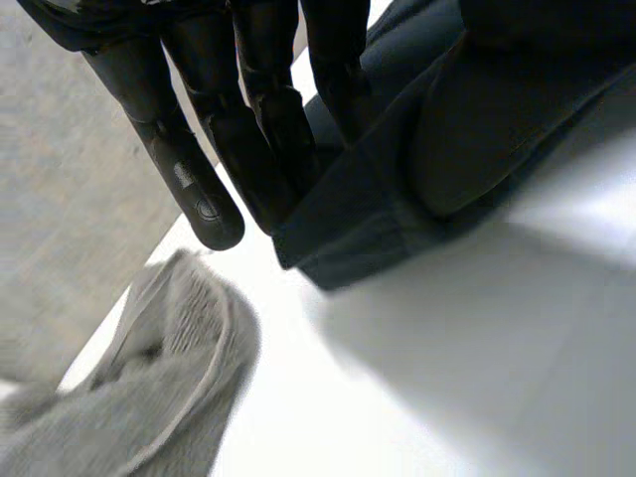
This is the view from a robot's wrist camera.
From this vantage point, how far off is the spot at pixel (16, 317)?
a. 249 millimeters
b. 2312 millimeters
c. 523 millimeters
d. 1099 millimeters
c. 523 millimeters
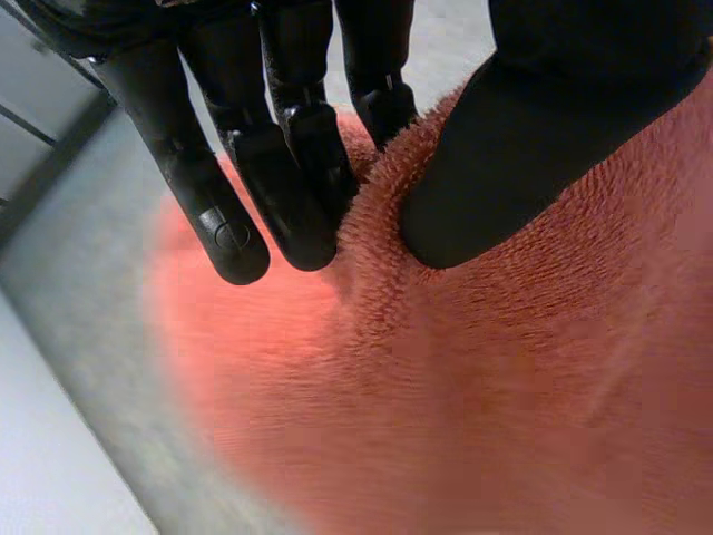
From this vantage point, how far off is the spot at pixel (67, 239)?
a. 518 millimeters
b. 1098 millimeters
b. 1098 millimeters
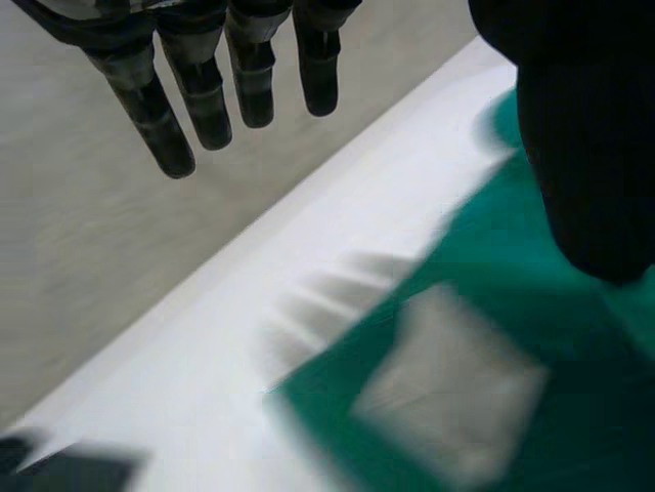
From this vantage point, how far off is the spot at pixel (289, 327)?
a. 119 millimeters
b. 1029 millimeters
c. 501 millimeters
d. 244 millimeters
d. 244 millimeters
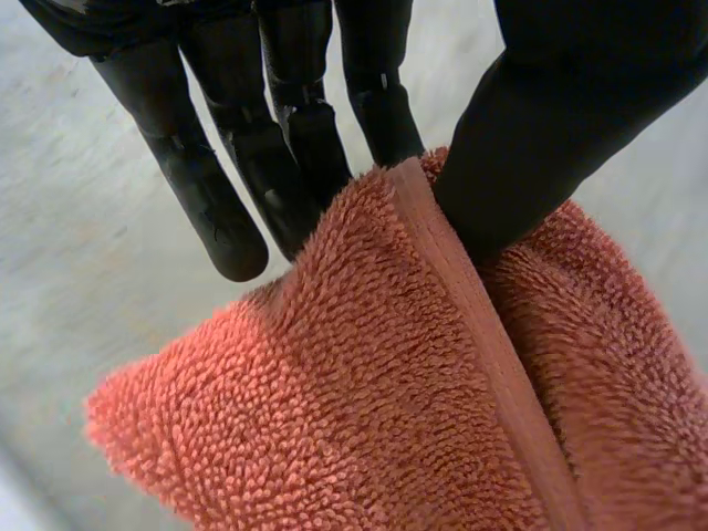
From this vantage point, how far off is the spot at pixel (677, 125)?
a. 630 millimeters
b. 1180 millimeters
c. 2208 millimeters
a. 630 millimeters
